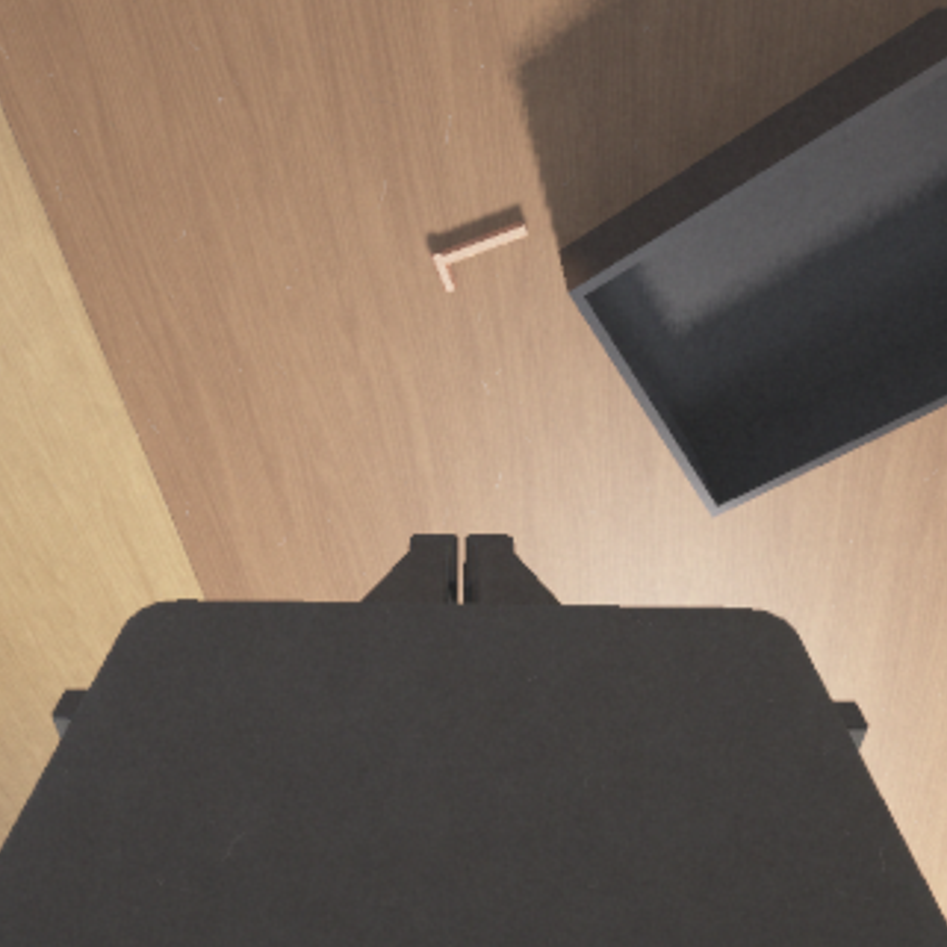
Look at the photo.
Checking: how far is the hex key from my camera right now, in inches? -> 14.3 inches
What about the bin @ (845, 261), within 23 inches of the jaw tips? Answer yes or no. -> Yes
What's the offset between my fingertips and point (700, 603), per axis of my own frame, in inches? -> 5.5 inches to the right, 8.4 inches down, 9.5 inches forward
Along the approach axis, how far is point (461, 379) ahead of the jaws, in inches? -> 9.4 inches
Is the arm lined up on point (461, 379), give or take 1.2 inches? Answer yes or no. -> No
